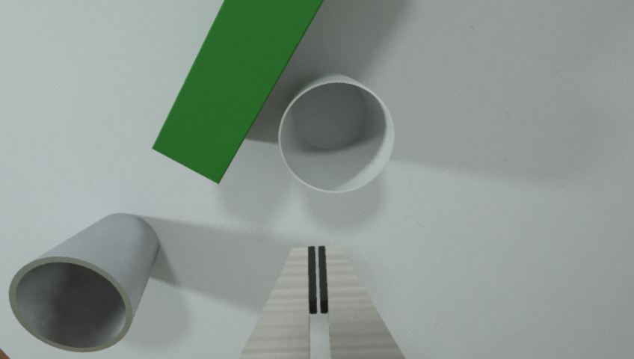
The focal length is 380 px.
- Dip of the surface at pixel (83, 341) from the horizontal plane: 83°
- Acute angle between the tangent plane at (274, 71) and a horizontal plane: 0°
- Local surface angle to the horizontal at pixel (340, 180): 88°
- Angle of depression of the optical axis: 68°
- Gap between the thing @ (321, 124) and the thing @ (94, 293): 13.6 cm
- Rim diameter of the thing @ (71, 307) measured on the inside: 7.1 cm
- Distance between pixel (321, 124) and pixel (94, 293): 22.8 cm
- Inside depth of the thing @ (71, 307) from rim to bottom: 7.9 cm
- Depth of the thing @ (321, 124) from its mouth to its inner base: 7.6 cm
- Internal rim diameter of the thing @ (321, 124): 6.6 cm
